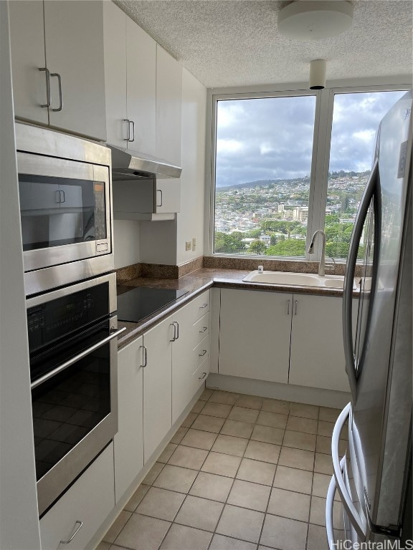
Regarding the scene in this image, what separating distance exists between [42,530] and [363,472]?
1.03m

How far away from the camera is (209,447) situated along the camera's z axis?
8.29 ft

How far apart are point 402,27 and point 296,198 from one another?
153 centimetres

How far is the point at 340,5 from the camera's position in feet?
6.37

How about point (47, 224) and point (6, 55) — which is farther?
point (47, 224)

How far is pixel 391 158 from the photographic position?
0.89 m

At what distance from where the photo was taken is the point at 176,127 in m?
2.85

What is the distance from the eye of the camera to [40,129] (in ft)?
3.91

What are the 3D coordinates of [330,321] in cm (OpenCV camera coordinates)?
(88, 33, 293)

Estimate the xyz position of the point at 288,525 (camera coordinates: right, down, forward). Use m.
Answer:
(0.38, 1.17, 1.93)

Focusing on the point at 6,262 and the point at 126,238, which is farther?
the point at 126,238

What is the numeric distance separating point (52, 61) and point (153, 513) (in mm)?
1946

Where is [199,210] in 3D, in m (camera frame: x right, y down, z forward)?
(-0.06, -0.56, 3.65)

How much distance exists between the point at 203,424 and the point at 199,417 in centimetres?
10

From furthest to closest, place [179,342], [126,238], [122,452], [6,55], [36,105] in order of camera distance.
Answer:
[126,238], [179,342], [122,452], [36,105], [6,55]

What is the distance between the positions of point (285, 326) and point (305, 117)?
175 cm

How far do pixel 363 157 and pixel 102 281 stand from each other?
102 inches

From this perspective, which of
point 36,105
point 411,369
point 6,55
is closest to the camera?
point 6,55

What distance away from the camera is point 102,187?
155 cm

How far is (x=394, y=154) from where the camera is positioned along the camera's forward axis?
2.86ft

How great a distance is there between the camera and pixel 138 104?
2326 mm

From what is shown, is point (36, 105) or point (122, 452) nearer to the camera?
point (36, 105)

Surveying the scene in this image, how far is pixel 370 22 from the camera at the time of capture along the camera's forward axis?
2148 millimetres
